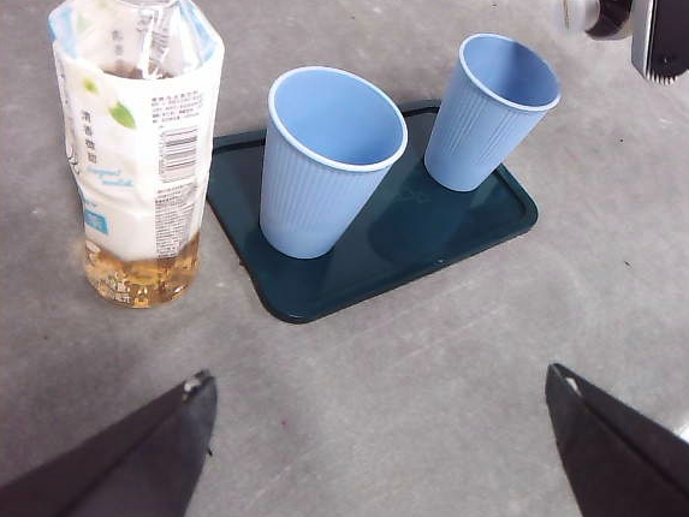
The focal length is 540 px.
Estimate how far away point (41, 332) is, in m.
0.30
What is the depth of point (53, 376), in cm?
29.2
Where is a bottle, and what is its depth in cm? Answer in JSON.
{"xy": [137, 52], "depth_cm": 20.1}
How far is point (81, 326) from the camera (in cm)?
31.2
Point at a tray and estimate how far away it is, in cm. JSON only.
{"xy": [415, 227], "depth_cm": 43.6}
